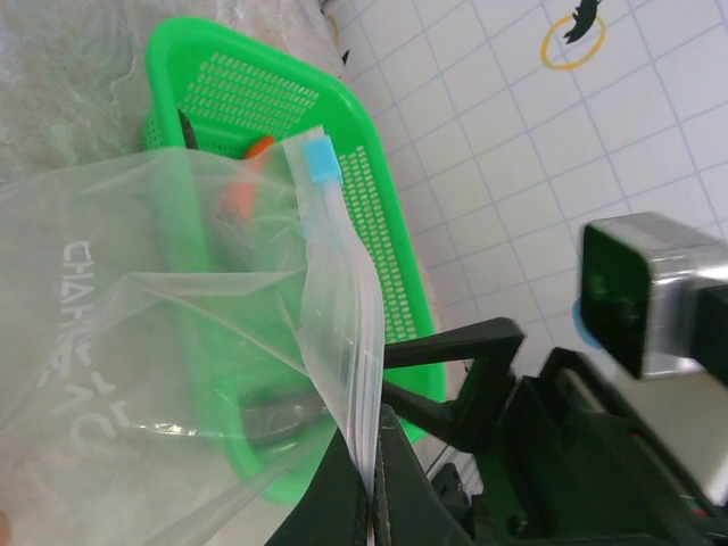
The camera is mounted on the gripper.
[request] Distance, the spot at pixel column 544, row 166 to the zip-top bag seen at column 172, row 296?
[reply] 54.2cm
[request] If you measured from the camera, would the spot at pixel column 544, row 166 or the zip-top bag seen at column 172, row 296 be closer?
[reply] The zip-top bag seen at column 172, row 296
[request] Does the gap between the lens and the spot at pixel column 428, row 246 exceed 42cm? (yes/no)
[reply] Yes
[request] Roughly how far is the spot at pixel column 92, row 129 from the spot at pixel column 428, row 246 in the actual scene?
[reply] 53.6cm
[request] What distance is the spot at pixel column 623, row 21 from the camera at?
[reply] 55.6cm
[request] Pick the farther one: the spot at pixel column 42, row 109 or the spot at pixel column 370, row 213.
[reply] The spot at pixel column 370, row 213
